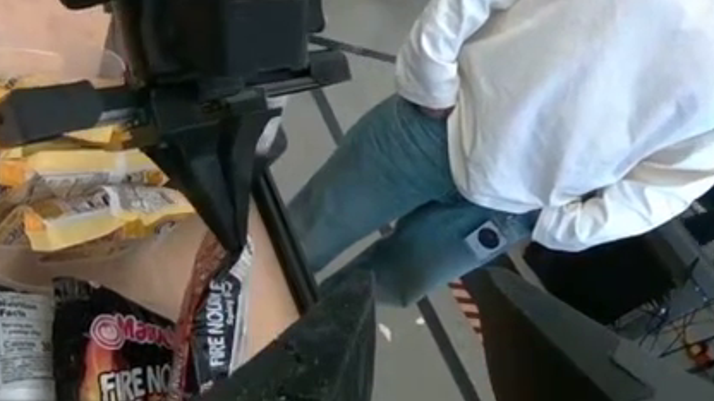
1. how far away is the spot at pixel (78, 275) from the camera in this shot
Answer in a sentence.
The distance between the lens and the spot at pixel (78, 275) is 17 inches.
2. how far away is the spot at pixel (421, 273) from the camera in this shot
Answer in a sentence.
The distance between the lens and the spot at pixel (421, 273) is 48 inches.
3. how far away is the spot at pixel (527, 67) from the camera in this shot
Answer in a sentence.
The distance between the lens and the spot at pixel (527, 67) is 34 inches.
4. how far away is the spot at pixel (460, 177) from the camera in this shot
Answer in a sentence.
The distance between the lens and the spot at pixel (460, 177) is 38 inches.
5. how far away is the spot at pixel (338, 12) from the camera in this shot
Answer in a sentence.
The distance between the lens and the spot at pixel (338, 12) is 110 inches.
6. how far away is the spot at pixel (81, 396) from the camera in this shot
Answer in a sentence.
The distance between the lens and the spot at pixel (81, 396) is 12 inches.
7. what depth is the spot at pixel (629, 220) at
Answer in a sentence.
As far as I can tell, the spot at pixel (629, 220) is 38 inches from the camera.
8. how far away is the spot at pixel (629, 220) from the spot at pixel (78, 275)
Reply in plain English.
Straight-line distance, the spot at pixel (78, 275) to the spot at pixel (629, 220): 35 inches.
